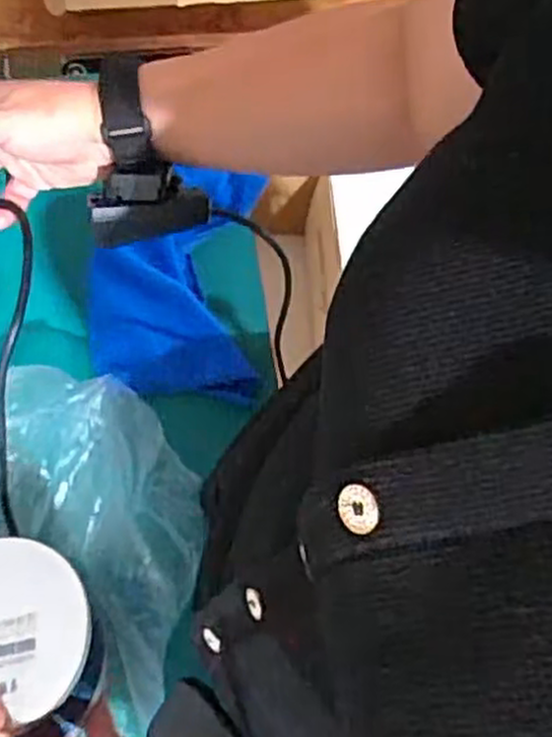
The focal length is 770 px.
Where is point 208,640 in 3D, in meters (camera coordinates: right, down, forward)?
(-0.032, 0.121, 0.372)

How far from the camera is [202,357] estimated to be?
58.8cm

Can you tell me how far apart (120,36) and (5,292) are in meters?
0.334

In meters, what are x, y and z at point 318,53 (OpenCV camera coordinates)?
(0.022, -0.165, 0.384)

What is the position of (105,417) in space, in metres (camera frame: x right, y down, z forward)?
(-0.118, 0.031, 0.537)

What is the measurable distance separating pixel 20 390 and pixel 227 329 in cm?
16.2

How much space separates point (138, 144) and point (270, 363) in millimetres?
219

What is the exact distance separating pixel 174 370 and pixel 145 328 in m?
0.040

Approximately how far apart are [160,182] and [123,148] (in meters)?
0.031

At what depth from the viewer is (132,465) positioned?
1.680 ft

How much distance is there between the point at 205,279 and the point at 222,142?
18.2cm

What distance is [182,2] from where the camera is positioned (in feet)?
2.298

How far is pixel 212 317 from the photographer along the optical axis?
0.597 meters

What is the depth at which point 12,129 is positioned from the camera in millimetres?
416

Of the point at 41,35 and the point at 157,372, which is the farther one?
the point at 41,35

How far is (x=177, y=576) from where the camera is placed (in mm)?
473

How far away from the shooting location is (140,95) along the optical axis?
0.415 meters

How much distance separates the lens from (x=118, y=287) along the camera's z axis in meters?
0.579

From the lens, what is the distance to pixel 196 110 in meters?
0.417
